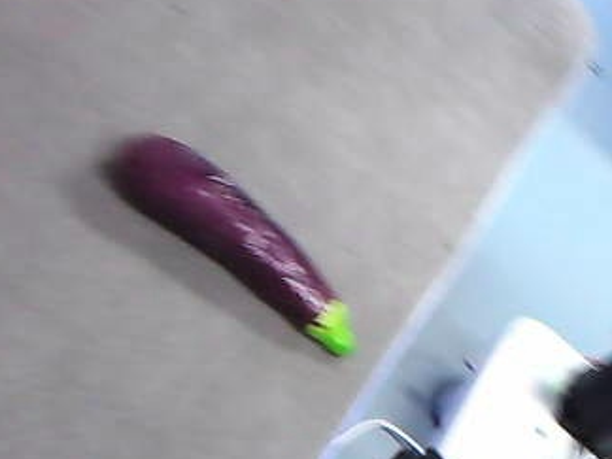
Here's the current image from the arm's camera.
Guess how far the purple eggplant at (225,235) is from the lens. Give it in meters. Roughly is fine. 0.50 m
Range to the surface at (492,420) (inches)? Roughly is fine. 21 in
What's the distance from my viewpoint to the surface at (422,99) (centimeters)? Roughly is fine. 67 cm
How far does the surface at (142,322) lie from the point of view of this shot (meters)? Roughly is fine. 0.47 m
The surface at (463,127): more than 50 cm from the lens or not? yes
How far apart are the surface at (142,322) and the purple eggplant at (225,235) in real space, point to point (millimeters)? 67 mm
